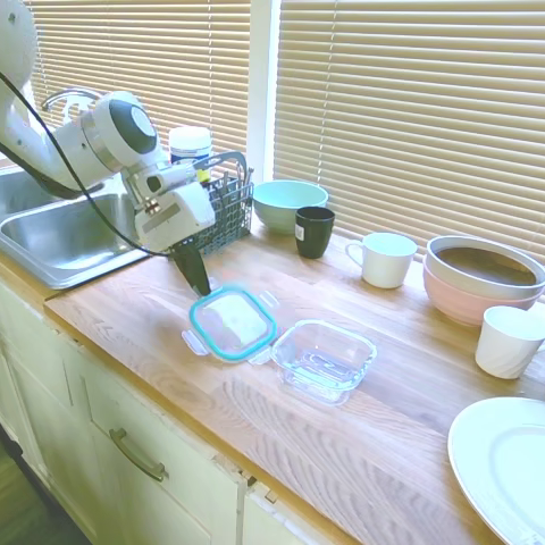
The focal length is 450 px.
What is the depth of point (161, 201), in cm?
69.4
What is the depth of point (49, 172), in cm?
62.2
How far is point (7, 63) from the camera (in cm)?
42.3
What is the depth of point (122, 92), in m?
0.693
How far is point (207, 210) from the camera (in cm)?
67.0
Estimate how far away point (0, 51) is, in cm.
41.1
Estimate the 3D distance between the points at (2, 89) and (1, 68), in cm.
2.8
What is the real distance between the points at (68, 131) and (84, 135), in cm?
2.9
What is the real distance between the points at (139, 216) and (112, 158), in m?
0.178
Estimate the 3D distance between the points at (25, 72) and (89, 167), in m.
0.190
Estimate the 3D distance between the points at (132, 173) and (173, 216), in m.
0.095
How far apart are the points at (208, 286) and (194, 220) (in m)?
0.140
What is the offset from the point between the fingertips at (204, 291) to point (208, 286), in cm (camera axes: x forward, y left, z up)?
-0.5, -0.6, 0.8
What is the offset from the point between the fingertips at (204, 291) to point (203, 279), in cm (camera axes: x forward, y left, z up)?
-1.1, 0.1, 2.0
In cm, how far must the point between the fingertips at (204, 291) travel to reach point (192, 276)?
3.5
